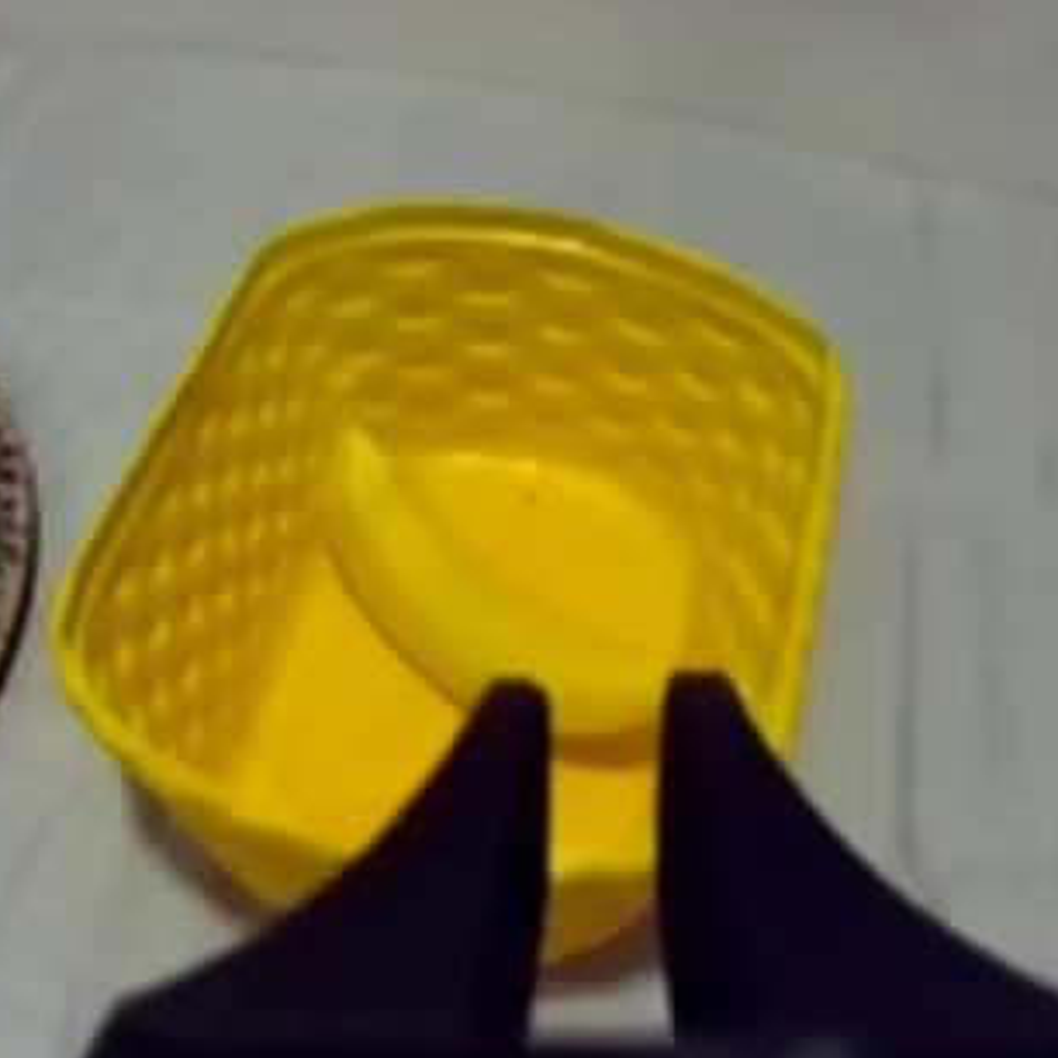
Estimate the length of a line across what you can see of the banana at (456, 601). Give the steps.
Real size ≈ 12.1 cm
Edge pixels: (324, 499), (625, 732)
Apparent size = √((625 − 324)² + (732 − 499)²) = 381 px
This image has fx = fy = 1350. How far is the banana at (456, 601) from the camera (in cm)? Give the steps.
Depth = focal length × real size ÷ apparent size = 1350 × 12.1 ÷ 381 = 42.9 cm
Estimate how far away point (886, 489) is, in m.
0.49
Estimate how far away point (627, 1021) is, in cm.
35.2
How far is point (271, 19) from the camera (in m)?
0.61
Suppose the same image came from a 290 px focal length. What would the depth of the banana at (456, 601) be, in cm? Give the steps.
Depth = focal length × real size ÷ apparent size = 290 × 12.1 ÷ 381 = 9.2 cm
